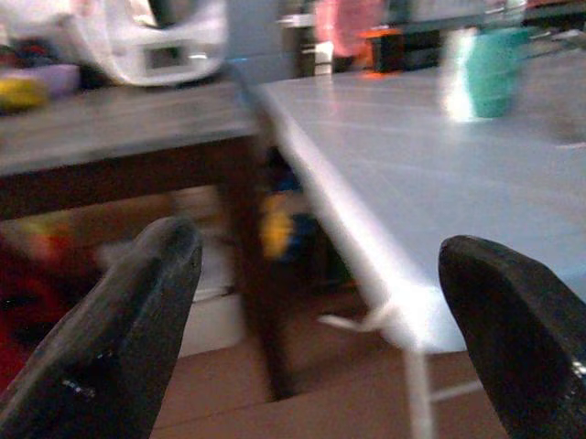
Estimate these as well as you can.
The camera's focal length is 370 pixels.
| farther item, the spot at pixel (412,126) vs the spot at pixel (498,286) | The spot at pixel (412,126) |
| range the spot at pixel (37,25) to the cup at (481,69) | 108.6 cm |
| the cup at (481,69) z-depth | 41.8 cm |
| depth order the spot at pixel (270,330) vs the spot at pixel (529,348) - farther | The spot at pixel (270,330) |
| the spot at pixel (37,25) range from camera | 95.7 cm |
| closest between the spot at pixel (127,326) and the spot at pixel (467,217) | The spot at pixel (127,326) |
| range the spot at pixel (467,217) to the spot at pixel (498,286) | 19.9 cm |
